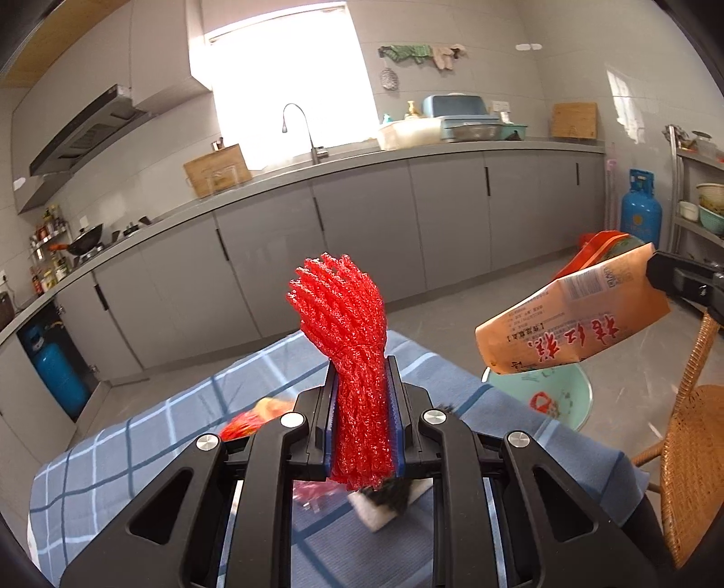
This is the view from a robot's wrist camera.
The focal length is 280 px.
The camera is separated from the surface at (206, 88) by 110.9cm.
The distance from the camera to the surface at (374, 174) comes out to 109.3cm.
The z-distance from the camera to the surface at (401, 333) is 126.5cm.
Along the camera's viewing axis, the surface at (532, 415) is 25.7cm out.
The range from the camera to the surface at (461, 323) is 122.2cm.
